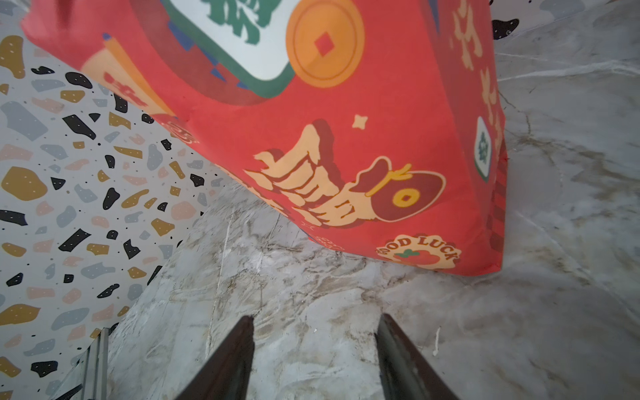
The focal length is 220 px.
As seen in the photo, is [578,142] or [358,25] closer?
[358,25]

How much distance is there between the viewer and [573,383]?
12.0 centimetres

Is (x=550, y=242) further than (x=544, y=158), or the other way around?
(x=544, y=158)

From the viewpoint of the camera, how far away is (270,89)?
8.9 centimetres

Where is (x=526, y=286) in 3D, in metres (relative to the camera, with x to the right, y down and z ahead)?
(0.145, 0.056, 0.154)

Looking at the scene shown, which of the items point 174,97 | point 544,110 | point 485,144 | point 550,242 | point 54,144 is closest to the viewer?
point 174,97

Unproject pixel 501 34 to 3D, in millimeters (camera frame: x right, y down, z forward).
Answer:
(291, -239, 349)

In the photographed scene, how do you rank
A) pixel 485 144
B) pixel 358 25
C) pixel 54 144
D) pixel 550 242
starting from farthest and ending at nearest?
pixel 54 144
pixel 550 242
pixel 485 144
pixel 358 25

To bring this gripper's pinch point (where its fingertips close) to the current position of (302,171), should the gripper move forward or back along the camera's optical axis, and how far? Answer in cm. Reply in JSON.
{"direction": "forward", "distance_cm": 2.3}

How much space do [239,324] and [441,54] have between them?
11.9 cm

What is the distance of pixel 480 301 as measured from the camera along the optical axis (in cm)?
16.3

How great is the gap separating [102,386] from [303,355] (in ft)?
1.46

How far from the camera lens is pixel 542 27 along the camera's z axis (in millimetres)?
293

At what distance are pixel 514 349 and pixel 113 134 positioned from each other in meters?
0.78

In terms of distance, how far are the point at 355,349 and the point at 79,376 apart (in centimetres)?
64.5

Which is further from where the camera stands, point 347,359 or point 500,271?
point 347,359

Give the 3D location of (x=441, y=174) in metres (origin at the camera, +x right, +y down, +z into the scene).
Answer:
(0.061, -0.011, 0.109)

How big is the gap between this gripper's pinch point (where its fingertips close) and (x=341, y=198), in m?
0.06

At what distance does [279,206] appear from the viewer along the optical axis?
0.15 m

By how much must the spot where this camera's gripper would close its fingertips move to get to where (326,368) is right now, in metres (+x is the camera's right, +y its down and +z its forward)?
(0.010, 0.088, 0.102)

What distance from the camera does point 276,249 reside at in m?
0.34

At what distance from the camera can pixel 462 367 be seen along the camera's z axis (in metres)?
0.15

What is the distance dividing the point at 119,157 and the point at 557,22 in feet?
2.78

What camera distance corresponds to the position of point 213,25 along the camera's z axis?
0.08 metres

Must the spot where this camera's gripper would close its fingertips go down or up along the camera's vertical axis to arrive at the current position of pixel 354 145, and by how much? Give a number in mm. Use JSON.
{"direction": "up", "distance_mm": 74}

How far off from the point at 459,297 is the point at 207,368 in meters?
0.18

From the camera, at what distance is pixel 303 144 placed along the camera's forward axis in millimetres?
106
